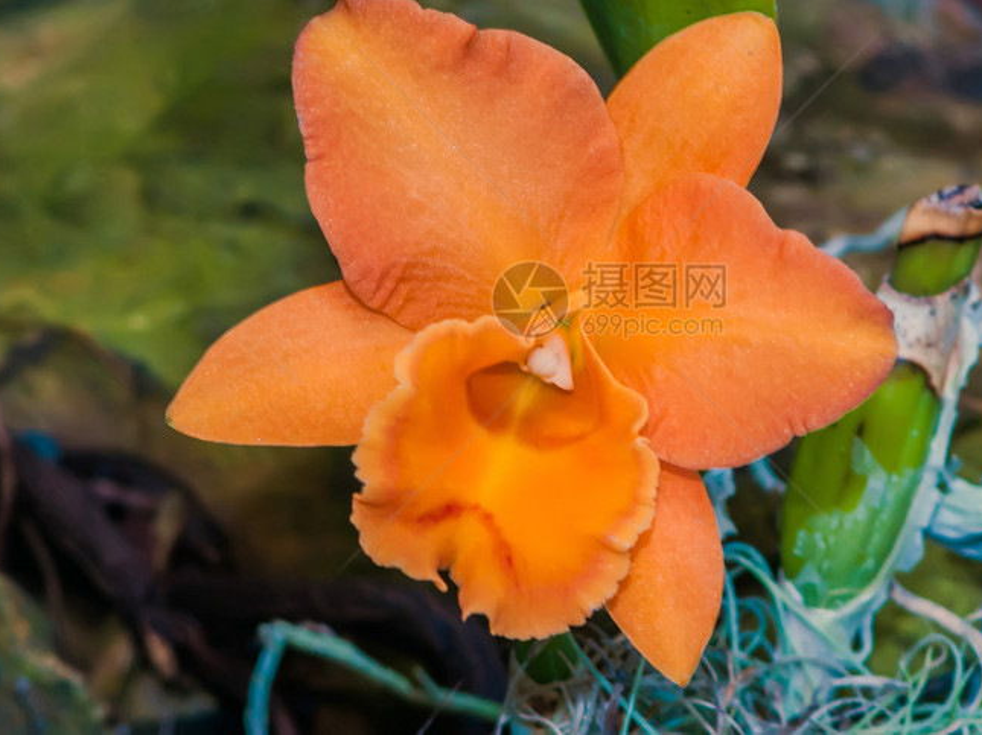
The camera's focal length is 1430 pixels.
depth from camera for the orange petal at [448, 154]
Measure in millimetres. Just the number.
172
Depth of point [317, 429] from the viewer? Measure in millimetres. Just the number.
175
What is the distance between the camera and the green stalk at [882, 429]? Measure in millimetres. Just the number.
187
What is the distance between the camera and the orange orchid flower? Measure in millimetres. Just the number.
174
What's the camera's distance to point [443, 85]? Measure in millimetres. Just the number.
169
